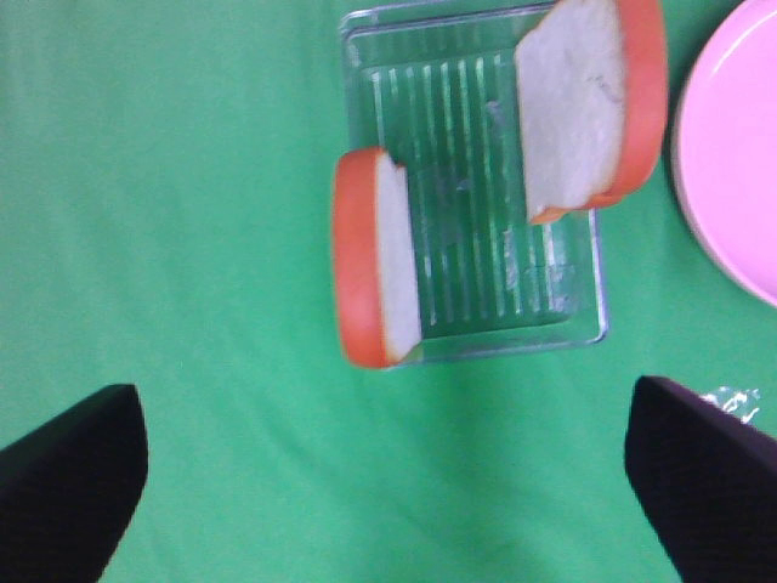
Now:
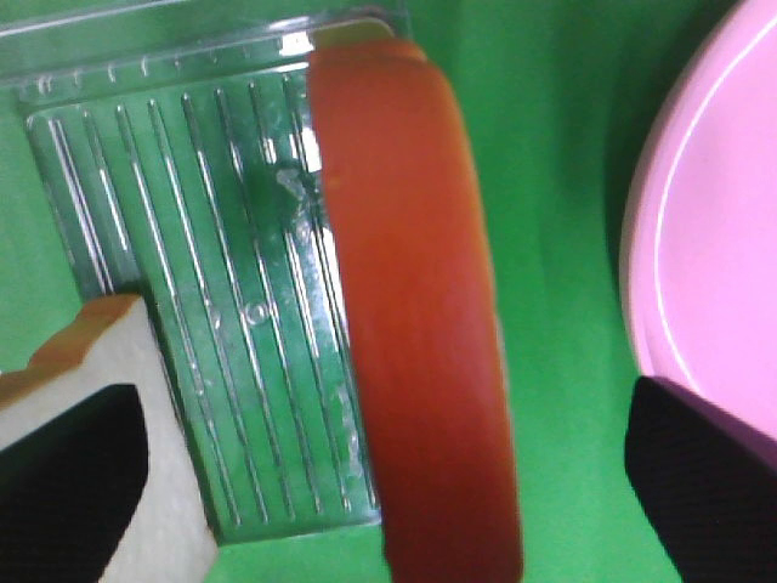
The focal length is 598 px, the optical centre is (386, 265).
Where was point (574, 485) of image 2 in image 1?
[646, 308]
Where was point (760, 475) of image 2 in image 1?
on the gripper
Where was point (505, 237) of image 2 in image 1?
hidden
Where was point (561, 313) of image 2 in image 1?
[636, 194]
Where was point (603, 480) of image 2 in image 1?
[664, 305]
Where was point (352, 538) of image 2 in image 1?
[505, 340]
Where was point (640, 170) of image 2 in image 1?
[679, 100]
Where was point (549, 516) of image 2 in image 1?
[630, 330]
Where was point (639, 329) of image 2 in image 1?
[684, 178]
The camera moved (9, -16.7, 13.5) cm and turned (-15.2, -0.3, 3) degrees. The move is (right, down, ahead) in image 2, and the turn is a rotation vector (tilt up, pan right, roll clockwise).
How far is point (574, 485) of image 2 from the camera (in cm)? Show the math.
Same point in image 1: (646, 308)
Lens distortion: small
Corrected for the turn = (646, 308) rotated by (15.2, 0.3, -3) degrees = (653, 134)
Parallax in y = 134 - 485 = -351 px
Pixels from centre = 134 - 265 = -131 px
Depth = (focal length * move down - pixels from centre * move ahead) / parallax = (598 * (-16.7) - (-131) * 13.5) / (-351) = (-9986.6 - (-1768.5)) / (-351) = -8218.1 / (-351) = 23.4 cm
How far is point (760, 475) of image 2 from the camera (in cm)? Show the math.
Same point in image 1: it moves with the camera, so can't triangulate
Depth by eye ~ 8.3 cm
